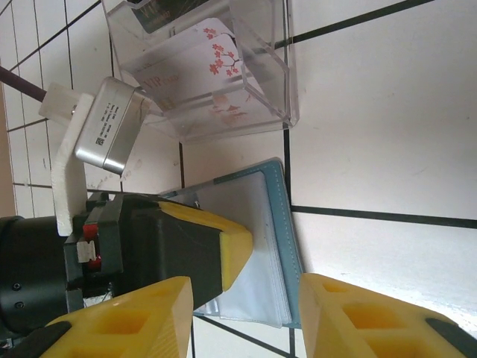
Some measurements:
Rotate this picture by 180°. Which side is the small grey module near <112, 130> on relative to the pale card near <213, 63>, left or right?
right

Which side of the pale card near <213, 63> would I tap, right or left as seen in the image, to move it farther from the small grey module near <112, 130>?
left

Which border of the frame, left or right, lies nearest the dark card near <157, 11>?
left

Treating the image as a 2D array with row 0 at the bottom, is the dark card near <157, 11> in a lower-numbered row than the small grey module near <112, 130>?
no

